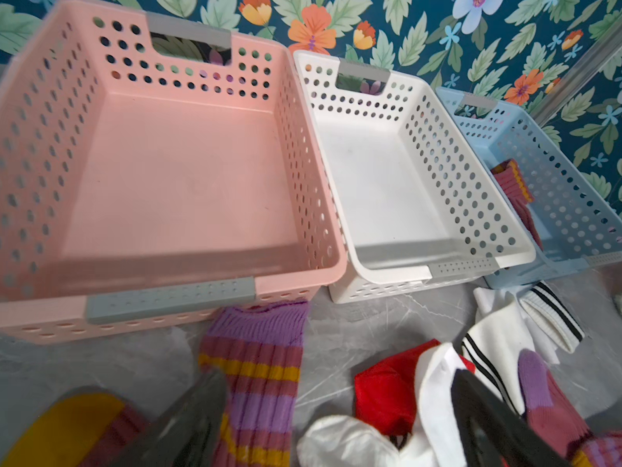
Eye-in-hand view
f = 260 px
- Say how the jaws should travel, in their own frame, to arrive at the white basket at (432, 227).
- Right by 12.1 cm / down by 6.4 cm / forward by 25.9 cm
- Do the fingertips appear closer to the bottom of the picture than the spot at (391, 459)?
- Nope
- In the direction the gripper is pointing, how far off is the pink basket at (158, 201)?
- 17.4 cm
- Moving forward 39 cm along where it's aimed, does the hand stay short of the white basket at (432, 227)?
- Nope
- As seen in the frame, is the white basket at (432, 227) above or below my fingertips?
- Above
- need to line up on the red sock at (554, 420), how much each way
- Right by 20.7 cm / down by 17.9 cm
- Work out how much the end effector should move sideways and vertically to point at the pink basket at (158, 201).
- Left by 17.8 cm / up by 0.2 cm
